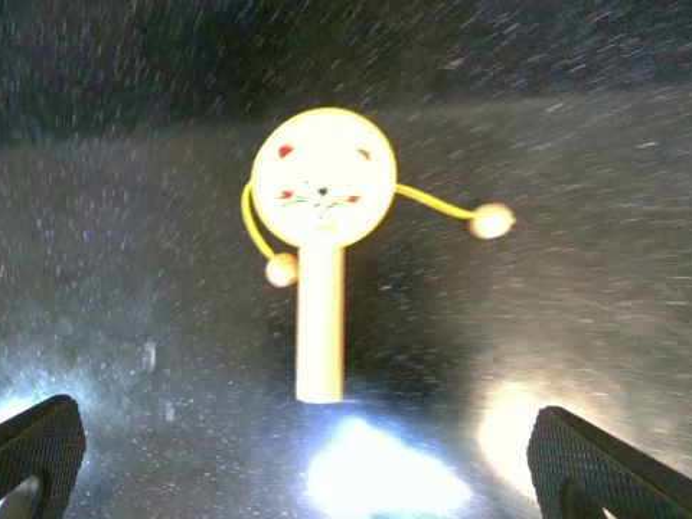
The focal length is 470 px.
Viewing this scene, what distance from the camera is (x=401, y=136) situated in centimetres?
17.5

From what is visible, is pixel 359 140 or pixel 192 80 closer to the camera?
pixel 359 140

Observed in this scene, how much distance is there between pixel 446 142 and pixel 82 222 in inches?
5.75

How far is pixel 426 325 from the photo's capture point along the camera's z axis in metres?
0.171

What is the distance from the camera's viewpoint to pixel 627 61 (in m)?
0.170

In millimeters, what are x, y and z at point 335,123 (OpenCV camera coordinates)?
(-4, -46, 159)

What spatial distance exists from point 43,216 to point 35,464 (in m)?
0.142

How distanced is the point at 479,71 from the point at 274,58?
0.076m

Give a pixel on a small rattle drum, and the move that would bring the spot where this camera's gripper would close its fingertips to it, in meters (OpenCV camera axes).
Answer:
(320, 289), offset (0.000, -0.022, 0.058)

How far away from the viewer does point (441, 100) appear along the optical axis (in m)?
0.174

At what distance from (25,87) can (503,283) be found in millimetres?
208

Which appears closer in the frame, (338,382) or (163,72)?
(338,382)

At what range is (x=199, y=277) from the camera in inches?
7.05

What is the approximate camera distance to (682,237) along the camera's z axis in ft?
0.544

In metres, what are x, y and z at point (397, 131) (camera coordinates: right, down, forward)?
(0.018, -0.047, 0.175)

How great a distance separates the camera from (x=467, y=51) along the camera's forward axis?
6.87 inches

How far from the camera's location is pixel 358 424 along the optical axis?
6.74 inches

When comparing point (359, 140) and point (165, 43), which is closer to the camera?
point (359, 140)
